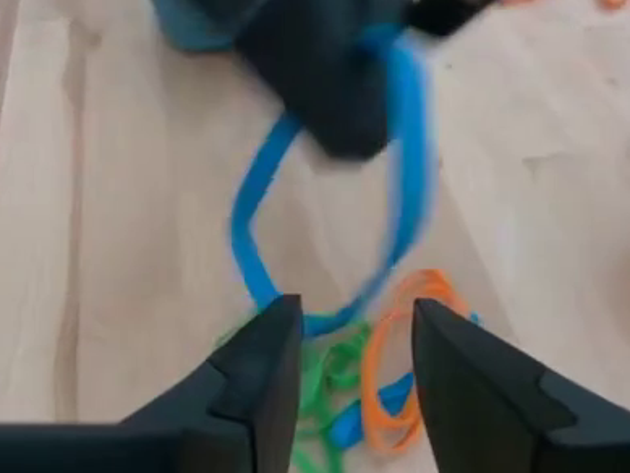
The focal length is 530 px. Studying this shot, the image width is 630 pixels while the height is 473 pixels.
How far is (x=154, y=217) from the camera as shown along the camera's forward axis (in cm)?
26.0

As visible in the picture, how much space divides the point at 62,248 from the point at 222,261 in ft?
0.254

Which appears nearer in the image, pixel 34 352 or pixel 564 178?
pixel 34 352

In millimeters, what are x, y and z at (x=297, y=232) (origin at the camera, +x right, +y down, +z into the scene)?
(-9, -2, 258)

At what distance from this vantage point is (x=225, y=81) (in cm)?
31.6

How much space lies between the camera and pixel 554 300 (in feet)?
0.787

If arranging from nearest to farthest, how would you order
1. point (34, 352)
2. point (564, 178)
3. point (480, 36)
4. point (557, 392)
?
point (557, 392) < point (34, 352) < point (564, 178) < point (480, 36)

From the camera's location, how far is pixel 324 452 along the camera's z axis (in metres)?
0.201

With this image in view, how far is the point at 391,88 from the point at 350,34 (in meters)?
0.012

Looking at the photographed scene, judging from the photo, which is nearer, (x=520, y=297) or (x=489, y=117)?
(x=520, y=297)

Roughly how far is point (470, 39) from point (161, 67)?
0.201 meters

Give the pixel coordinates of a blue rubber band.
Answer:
[342, 175]

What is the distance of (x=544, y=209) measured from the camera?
0.880 ft

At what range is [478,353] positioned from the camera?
0.079m

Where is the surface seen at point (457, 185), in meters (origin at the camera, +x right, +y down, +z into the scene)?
(0.075, -0.027, 0.276)

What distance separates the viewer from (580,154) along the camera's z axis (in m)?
0.289

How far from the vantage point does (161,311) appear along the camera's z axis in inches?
9.15

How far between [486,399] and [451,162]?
0.745 feet
